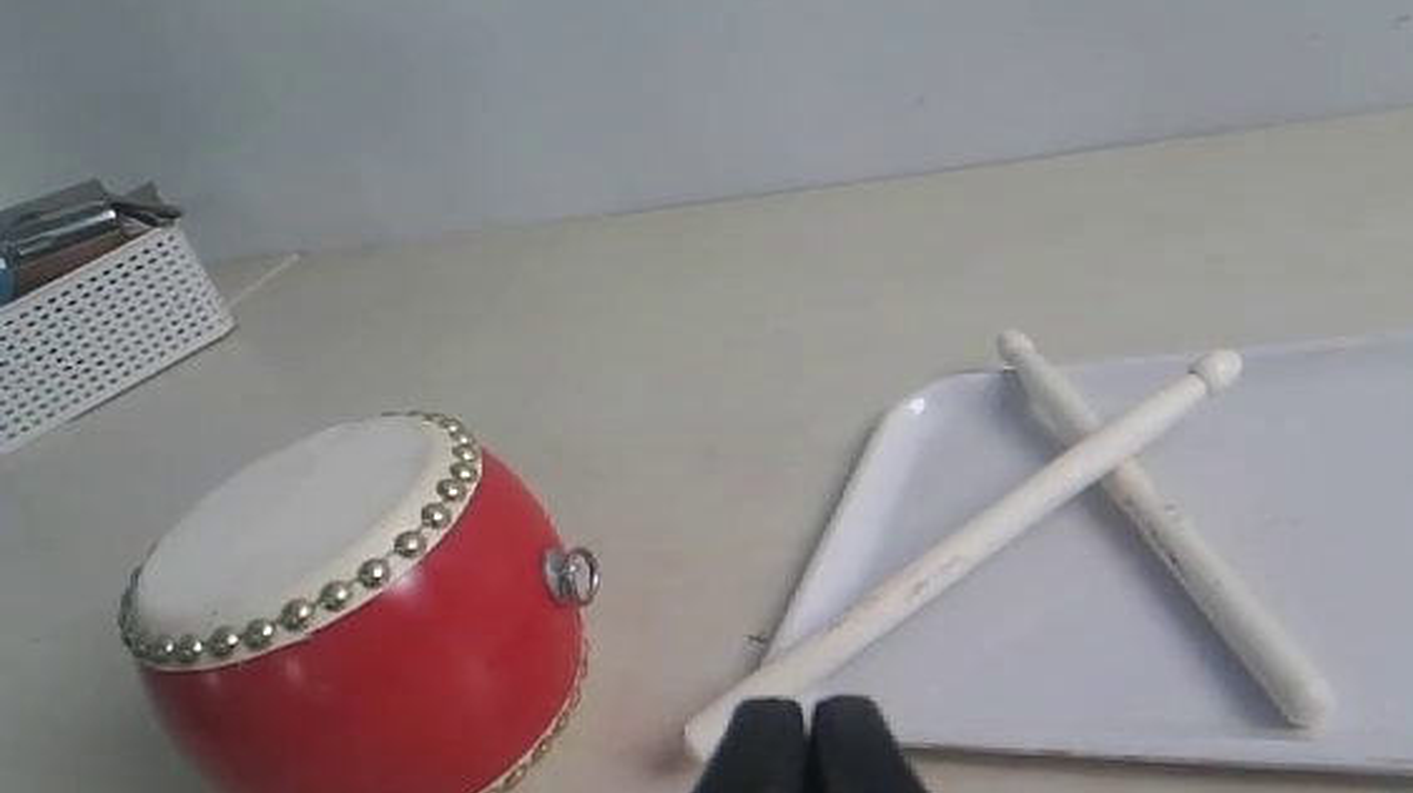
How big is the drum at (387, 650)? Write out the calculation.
Physical span ≈ 14.6 cm
Endpoints: (221, 485), (516, 779)
Span in pixels = √((516 - 221)² + (779 - 485)²) = 416 px
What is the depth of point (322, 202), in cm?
100.4
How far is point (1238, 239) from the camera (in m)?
0.556
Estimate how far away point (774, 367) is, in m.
0.607
